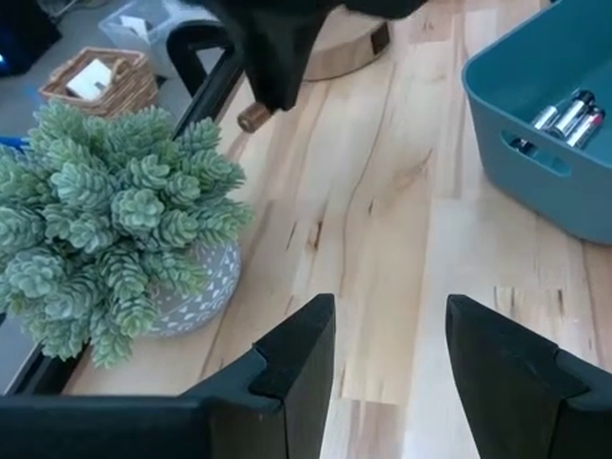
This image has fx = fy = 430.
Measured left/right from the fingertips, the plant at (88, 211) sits 0.13m left.
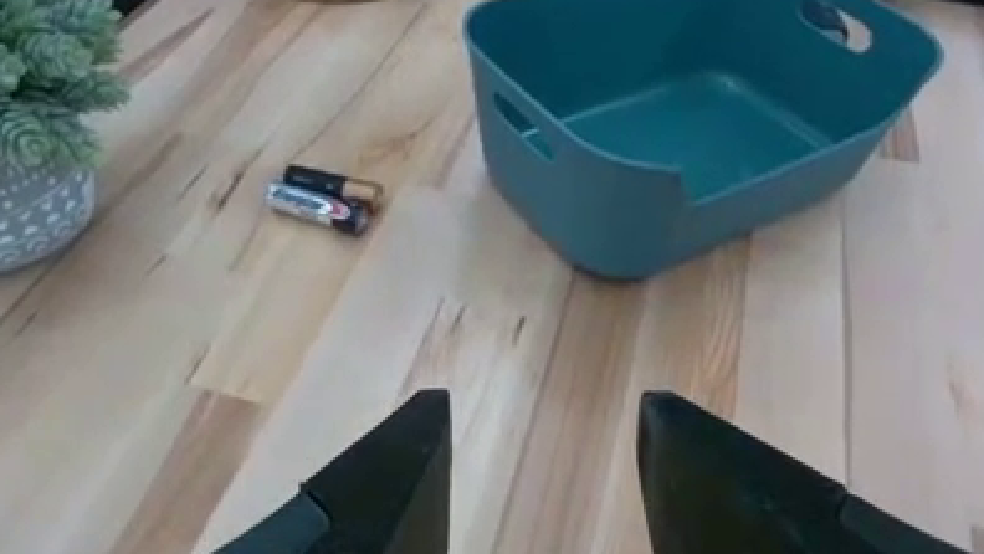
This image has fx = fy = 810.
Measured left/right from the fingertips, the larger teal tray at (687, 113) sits 0.11m right.
